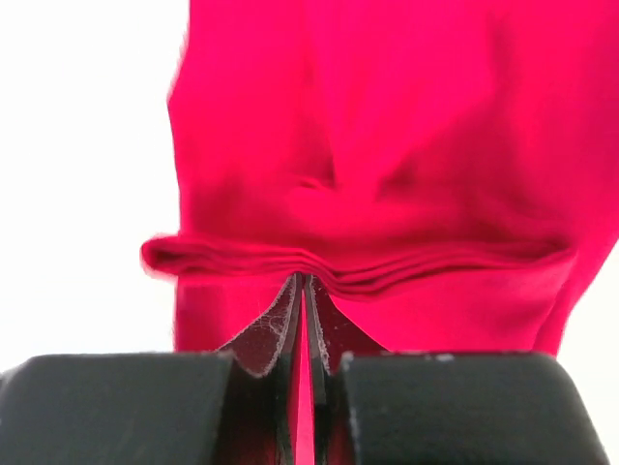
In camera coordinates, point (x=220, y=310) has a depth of 8.4 inches.
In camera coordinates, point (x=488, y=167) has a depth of 6.1 inches.
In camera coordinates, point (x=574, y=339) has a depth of 6.2 inches.
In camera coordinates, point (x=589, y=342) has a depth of 6.0 inches.
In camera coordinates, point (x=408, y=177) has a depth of 6.5 inches.
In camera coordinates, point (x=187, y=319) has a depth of 8.6 inches.
